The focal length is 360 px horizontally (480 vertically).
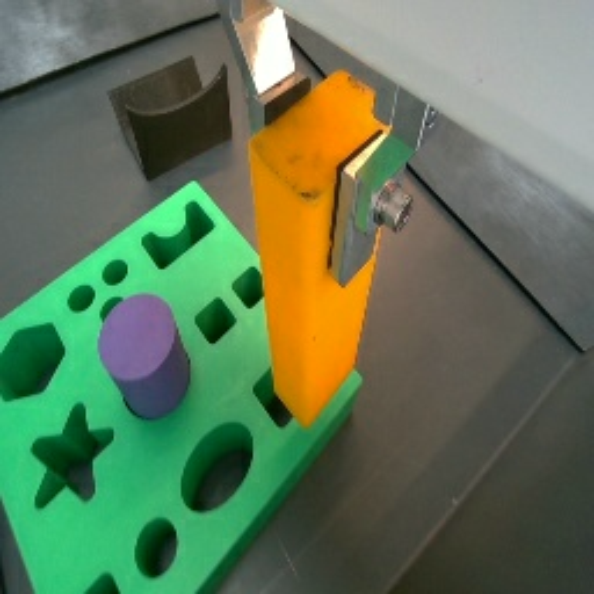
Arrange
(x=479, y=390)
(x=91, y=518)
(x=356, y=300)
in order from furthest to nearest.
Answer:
1. (x=479, y=390)
2. (x=91, y=518)
3. (x=356, y=300)

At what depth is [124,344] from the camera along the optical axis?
236 mm

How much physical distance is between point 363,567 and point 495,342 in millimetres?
211

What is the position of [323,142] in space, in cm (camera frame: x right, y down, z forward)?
(1.1, -3.9, 12.1)

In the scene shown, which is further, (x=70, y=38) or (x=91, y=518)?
(x=70, y=38)

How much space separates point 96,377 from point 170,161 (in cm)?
24.2

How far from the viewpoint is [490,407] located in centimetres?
33.1

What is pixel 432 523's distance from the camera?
0.945 ft

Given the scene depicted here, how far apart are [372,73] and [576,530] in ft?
1.477

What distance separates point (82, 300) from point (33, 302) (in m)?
0.036

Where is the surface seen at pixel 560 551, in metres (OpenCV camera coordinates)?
(0.142, 0.099, 0.190)

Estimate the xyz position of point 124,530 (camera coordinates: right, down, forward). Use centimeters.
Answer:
(-10.8, 11.2, 23.4)

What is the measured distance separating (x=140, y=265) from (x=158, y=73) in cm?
26.1

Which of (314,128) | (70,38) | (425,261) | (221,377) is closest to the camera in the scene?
(314,128)

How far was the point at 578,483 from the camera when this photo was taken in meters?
0.219

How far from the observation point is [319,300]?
0.150 meters

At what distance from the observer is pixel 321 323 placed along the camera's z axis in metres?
0.164

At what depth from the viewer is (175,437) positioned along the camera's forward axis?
0.856ft

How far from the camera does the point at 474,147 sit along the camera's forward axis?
42.0cm

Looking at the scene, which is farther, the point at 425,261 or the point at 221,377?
the point at 425,261

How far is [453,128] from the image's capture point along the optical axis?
43.5 centimetres

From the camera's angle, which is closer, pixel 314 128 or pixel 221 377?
pixel 314 128

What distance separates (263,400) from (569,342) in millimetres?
311
